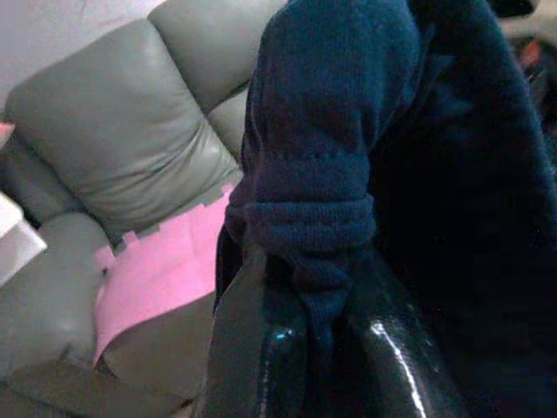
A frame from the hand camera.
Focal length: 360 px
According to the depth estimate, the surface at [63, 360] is 73.2 cm from the camera.
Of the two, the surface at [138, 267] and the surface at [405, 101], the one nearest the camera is the surface at [405, 101].
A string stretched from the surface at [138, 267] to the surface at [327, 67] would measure 94.3 cm.
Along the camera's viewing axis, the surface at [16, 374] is 71.7 cm out.
